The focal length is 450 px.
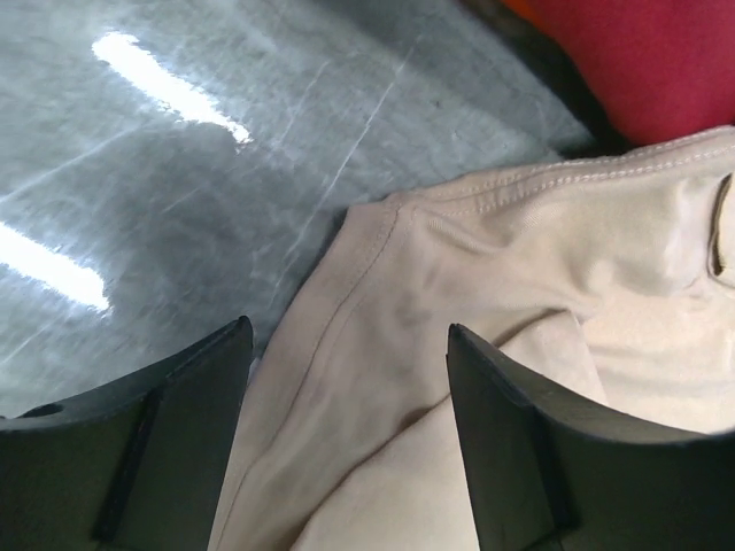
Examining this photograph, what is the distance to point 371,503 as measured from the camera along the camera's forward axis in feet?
0.62

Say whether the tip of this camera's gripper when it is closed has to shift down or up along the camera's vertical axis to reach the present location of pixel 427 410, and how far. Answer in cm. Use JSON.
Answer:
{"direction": "down", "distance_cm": 3.9}

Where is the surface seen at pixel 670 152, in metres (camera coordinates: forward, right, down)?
(0.149, 0.102, -0.042)

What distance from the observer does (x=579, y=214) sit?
6.84 inches

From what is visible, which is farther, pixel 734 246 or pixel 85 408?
pixel 734 246

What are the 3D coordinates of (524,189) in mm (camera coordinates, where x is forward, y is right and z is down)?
(173, 61, -34)

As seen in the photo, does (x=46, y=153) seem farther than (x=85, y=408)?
Yes

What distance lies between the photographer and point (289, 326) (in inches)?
6.39

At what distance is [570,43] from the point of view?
12.5 centimetres

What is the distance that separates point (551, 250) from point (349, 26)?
11.4 cm

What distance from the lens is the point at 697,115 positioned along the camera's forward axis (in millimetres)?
139

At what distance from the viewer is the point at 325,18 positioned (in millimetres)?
142

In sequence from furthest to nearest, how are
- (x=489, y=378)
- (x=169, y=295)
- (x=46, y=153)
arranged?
(x=169, y=295), (x=46, y=153), (x=489, y=378)

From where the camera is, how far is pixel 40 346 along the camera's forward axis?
135 millimetres

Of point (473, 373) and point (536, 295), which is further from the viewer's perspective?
point (536, 295)

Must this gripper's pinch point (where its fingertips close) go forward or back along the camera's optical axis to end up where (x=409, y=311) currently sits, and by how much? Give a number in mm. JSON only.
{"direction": "forward", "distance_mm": 29}

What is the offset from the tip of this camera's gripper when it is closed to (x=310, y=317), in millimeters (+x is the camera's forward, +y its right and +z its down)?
(15, -14, -3)

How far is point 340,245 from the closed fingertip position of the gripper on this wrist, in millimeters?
32

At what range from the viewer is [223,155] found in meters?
0.14

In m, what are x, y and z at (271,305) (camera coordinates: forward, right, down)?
(0.158, -0.033, 0.010)

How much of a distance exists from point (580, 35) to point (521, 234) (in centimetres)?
7.5

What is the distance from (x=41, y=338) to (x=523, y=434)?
138 millimetres

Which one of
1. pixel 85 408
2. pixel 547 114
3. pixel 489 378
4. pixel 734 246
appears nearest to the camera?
pixel 85 408

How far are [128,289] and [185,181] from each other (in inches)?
1.51

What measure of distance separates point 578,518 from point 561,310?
0.479 feet

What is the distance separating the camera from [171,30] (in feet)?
0.42

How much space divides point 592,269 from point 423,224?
7.6 centimetres
